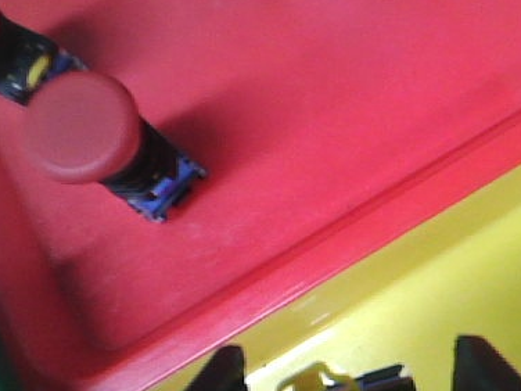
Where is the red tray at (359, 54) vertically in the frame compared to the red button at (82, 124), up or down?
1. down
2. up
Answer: 2
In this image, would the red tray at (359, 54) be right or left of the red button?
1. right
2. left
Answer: 1
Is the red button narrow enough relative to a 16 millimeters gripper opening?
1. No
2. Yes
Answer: 1
